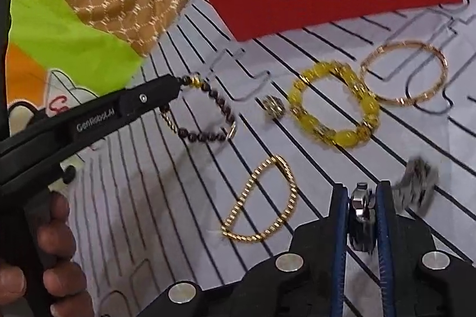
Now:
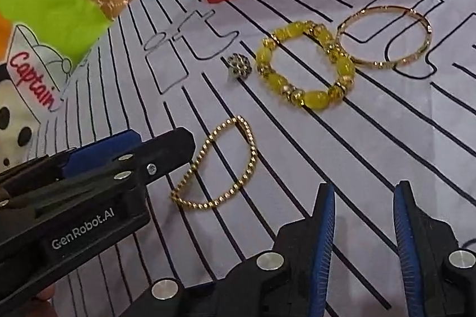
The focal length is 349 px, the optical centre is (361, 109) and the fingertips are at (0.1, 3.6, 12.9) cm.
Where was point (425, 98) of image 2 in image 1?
[443, 132]
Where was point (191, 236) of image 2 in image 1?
[242, 265]
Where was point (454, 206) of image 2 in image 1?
[469, 231]
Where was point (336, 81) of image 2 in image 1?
[363, 120]
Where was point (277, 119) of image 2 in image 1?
[313, 157]
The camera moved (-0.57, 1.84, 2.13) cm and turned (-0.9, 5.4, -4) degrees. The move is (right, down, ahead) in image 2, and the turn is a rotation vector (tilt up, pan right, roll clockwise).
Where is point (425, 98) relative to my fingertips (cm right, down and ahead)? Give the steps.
In image 1: (443, 132)
Lens distortion: small
Without the rotation = (443, 132) rotated by (0.9, -5.4, 4) degrees = (407, 131)
Shift in y = 131 - 98 = 33 px
Pixels from centre = 131 - 109 = 22 px
Depth = (focal length × move down - pixels from centre × move ahead) / shift = (349 × 1.84 - 22 × 2.13) / 33 = (642.16 - 46.86) / 33 = 595.3 / 33 = 18.0 cm
Right of the camera = (x - centre x) × depth / focal length = (425 - 361) × 18.0 / 349 = 3.3 cm
Down from the camera = (y - centre y) × depth / focal length = (98 - 109) × 18.0 / 349 = -0.6 cm
Offset = (right, down, depth) - fingertips = (3.3, -0.6, 18.0) - (0.1, 3.6, 12.9) = (3.2, -4.2, 5.1) cm
Between the fingers? no
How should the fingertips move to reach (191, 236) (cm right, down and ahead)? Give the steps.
In image 1: (242, 265)
Lens distortion: too large to triangulate
Depth ≈ 15.7 cm
Right of the camera ≈ -8.9 cm
Down from the camera ≈ 6.6 cm
Offset = (right, down, depth) - fingertips = (-8.9, 6.6, 15.7) - (0.1, 3.6, 12.9) = (-9.0, 3.0, 2.8) cm
Between the fingers? no
